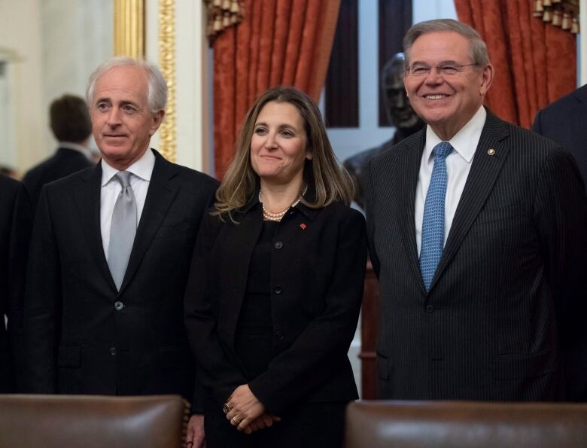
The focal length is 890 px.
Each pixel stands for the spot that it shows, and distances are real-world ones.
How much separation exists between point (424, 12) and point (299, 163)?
4750mm

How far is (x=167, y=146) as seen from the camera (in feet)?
16.7

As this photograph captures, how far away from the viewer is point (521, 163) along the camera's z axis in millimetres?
2664

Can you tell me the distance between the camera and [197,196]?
3.00 metres

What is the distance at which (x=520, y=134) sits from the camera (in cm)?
274

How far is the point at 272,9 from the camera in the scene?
5188mm

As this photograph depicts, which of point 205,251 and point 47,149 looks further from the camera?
point 47,149

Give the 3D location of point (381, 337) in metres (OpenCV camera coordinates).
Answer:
(0.28, 0.36, 2.80)

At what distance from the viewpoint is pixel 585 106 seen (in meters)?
3.24

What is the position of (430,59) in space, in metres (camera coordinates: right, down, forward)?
(0.43, -0.51, 2.76)

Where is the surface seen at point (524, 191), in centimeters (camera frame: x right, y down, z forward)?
(68, -10, 262)

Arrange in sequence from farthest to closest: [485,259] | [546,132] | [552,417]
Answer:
[546,132]
[485,259]
[552,417]

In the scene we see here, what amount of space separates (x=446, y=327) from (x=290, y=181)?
69 centimetres

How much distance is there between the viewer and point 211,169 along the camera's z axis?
5.27m

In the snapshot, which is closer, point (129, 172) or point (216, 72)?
point (129, 172)

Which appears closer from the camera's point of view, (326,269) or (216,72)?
(326,269)

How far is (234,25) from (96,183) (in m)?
2.46

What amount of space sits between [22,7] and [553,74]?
3207 millimetres

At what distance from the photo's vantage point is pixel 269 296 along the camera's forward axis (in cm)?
272

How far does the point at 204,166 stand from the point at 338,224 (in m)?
2.46

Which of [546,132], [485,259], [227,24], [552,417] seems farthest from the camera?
[227,24]

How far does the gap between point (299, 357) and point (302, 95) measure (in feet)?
2.83

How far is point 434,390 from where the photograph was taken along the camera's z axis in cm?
265
